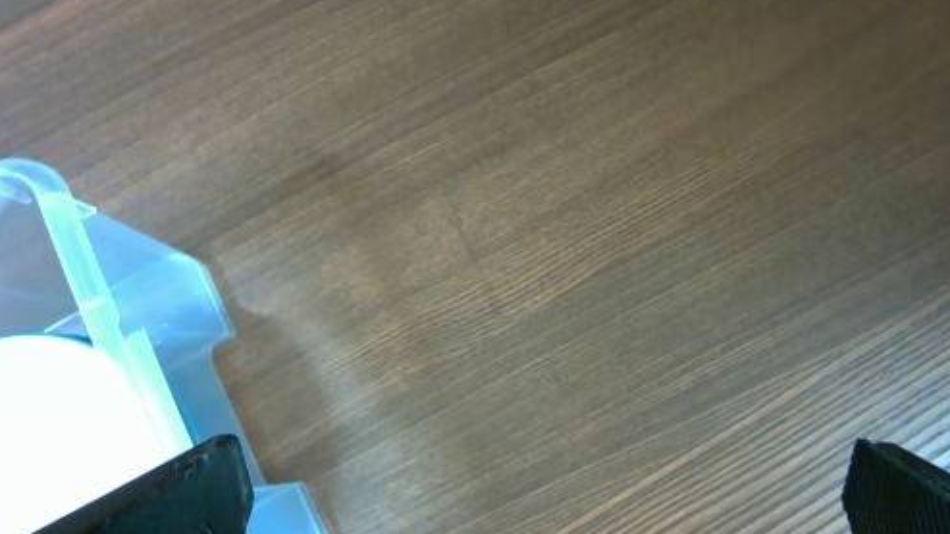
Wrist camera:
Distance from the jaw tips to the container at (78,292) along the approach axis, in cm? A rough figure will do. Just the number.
17
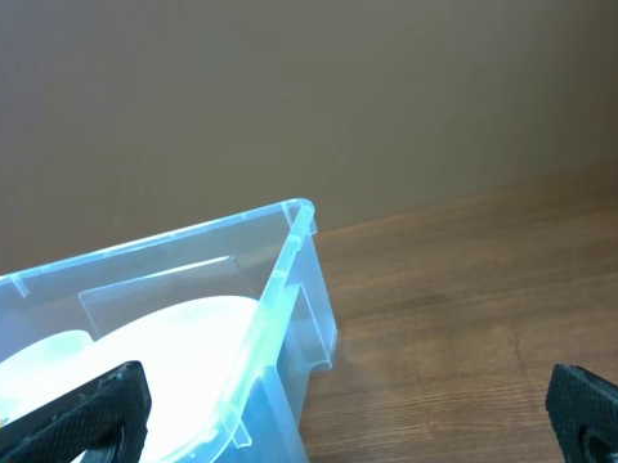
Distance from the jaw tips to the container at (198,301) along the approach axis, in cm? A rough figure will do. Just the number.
27
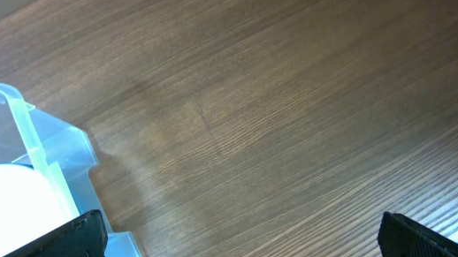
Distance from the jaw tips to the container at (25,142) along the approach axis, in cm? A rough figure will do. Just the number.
17
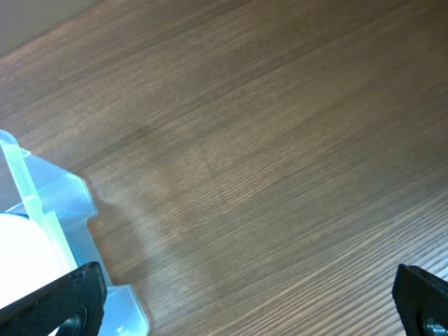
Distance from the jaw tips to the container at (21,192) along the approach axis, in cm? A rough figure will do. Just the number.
17
